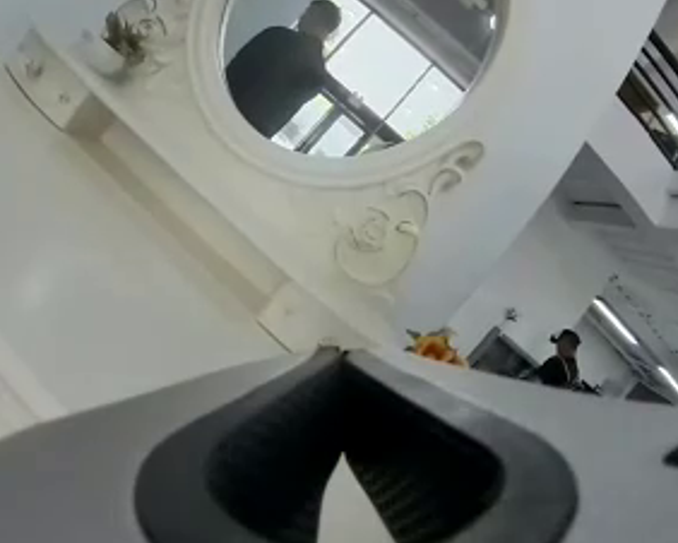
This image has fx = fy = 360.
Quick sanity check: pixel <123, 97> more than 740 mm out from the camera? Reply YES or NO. NO.
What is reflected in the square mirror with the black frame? The mirror is in fact rounded with a white frame, and it reflects a person in dark clothing near large windows.
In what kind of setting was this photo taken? A bright indoor space with white walls
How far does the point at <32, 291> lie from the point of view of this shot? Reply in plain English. 215 mm.
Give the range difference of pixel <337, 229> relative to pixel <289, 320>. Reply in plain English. 89 mm more distance.
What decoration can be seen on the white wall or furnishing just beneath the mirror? It bears raised, carved ornamentation with scrolls and curling, floral shapes.
